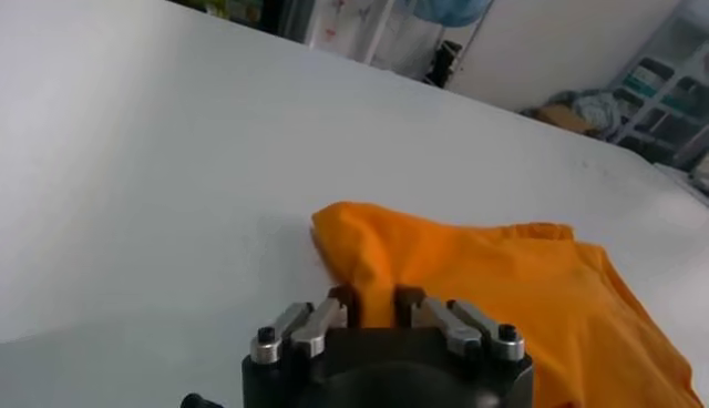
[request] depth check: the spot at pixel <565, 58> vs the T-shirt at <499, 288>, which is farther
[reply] The spot at pixel <565, 58>.
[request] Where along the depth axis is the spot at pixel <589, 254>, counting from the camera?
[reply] 32.0 cm.
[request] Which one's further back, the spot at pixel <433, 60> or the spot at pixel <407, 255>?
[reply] The spot at pixel <433, 60>.
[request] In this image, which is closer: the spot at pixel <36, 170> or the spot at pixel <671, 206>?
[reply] The spot at pixel <36, 170>.
